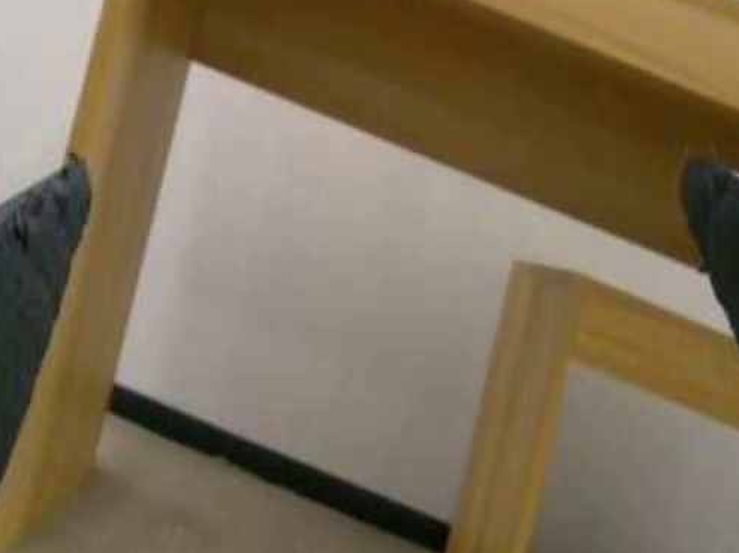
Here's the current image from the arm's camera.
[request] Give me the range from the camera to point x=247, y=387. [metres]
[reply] 1.5m
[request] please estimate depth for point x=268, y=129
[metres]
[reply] 1.5m
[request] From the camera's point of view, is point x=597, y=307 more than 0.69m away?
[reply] Yes
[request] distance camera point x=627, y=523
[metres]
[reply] 1.5m
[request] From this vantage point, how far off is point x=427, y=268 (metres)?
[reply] 1.5m
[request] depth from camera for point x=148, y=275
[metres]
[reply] 1.5m
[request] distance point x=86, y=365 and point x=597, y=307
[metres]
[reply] 0.7m
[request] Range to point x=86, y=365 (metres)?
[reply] 1.0m
